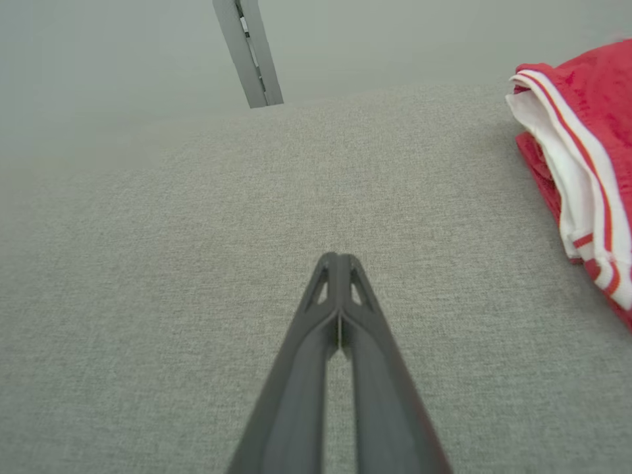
Quick one: depth of pixel (374, 324)?

around 74 mm

Of pixel (548, 309) and pixel (370, 104), which lies nearer to the camera?

pixel (548, 309)

i need the depth for pixel (193, 251)

around 214 mm

